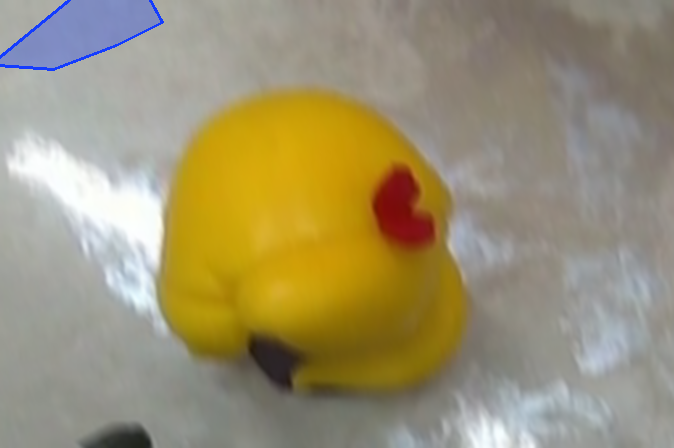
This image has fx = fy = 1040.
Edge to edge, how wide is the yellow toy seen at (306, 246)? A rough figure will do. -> Probably around 3 centimeters.
